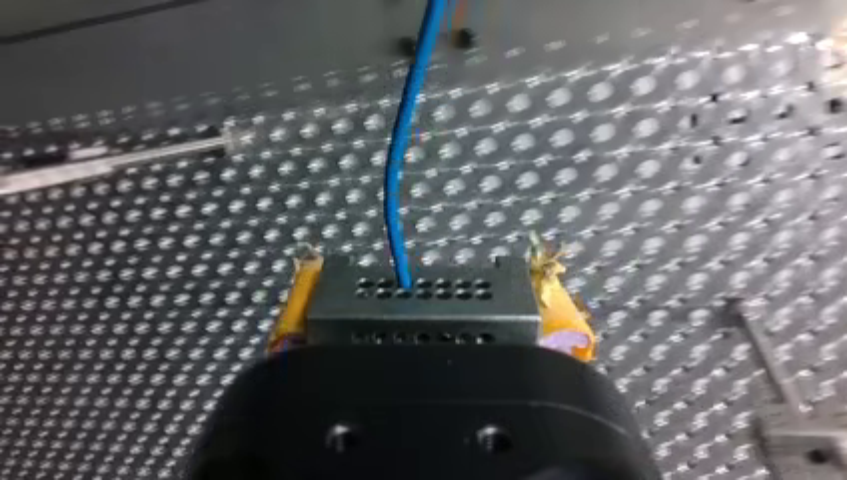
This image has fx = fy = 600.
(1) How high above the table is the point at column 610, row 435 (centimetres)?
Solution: Approx. 24.9 cm
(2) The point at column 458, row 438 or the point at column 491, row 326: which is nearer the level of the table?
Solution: The point at column 491, row 326
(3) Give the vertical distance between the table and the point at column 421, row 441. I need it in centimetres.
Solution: Approx. 25.8 cm
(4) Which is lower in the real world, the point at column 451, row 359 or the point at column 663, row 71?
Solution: The point at column 663, row 71
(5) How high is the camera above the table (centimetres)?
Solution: Approx. 31.9 cm
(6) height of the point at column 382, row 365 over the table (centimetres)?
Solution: Approx. 24.6 cm
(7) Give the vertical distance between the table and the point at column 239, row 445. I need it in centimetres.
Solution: Approx. 26.5 cm
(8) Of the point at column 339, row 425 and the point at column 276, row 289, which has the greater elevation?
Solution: The point at column 339, row 425
